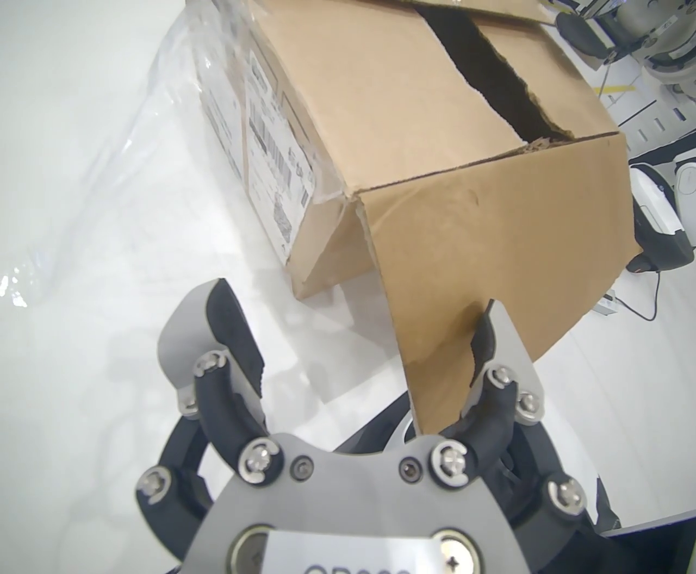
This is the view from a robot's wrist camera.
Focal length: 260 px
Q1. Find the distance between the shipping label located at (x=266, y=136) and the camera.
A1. 13.9 cm

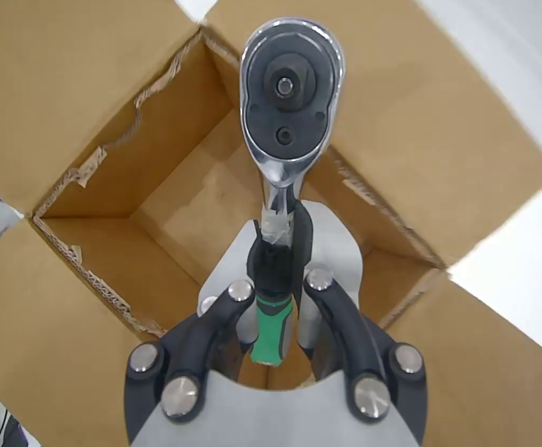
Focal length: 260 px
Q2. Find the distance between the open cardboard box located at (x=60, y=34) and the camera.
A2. 19.0 cm

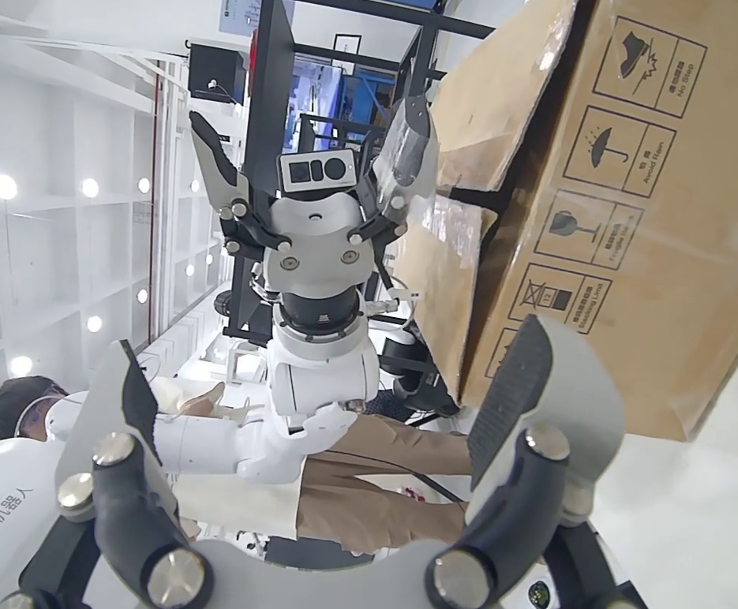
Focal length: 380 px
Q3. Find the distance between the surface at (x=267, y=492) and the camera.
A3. 94.6 cm

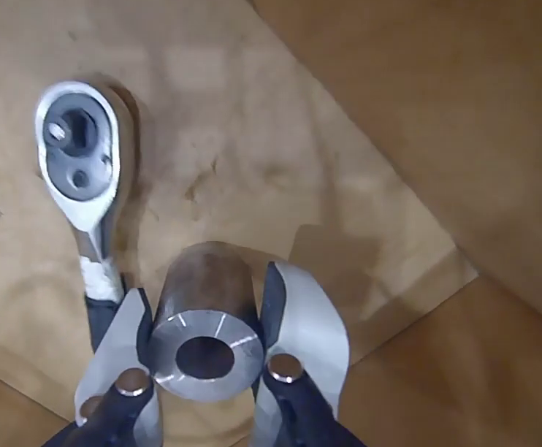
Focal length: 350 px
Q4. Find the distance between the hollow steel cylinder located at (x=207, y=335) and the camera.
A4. 10.0 cm

